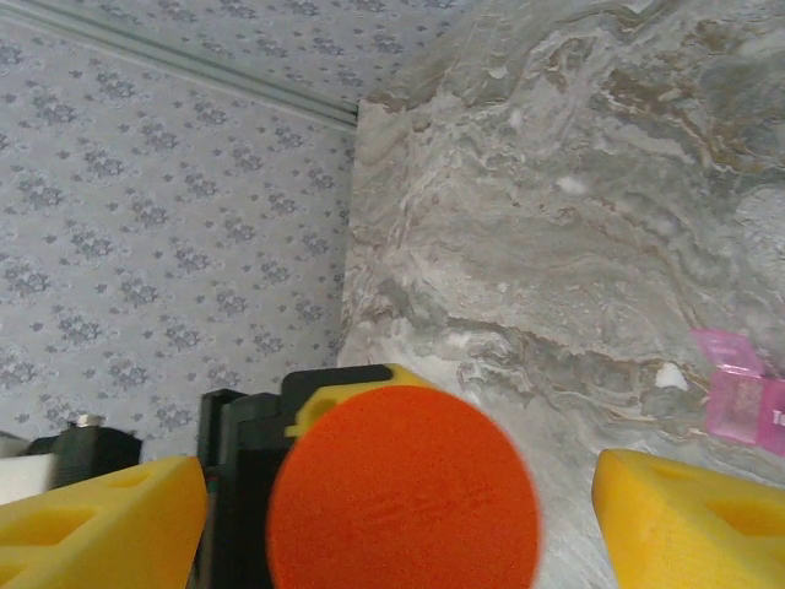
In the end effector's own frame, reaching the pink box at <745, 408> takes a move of 0.197 m to the right, 0.099 m down and 0.144 m forward.
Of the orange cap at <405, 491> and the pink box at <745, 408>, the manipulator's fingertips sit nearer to the orange cap.
